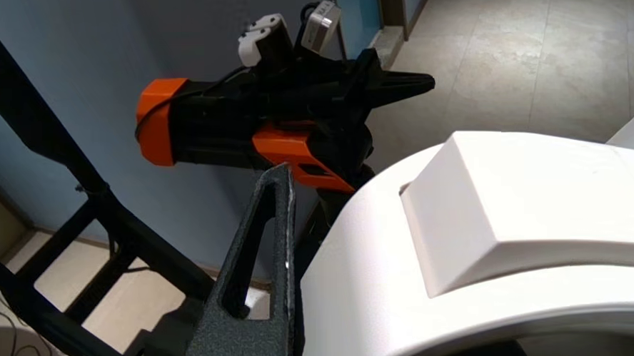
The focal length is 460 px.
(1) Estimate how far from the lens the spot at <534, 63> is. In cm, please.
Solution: 221.5 cm
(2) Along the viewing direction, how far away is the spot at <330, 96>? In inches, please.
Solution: 21.1 in
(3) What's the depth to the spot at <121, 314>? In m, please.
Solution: 1.638 m
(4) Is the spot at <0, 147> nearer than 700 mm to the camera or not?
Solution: no
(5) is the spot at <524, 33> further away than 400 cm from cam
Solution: no
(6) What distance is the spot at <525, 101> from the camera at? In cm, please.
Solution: 200.2 cm
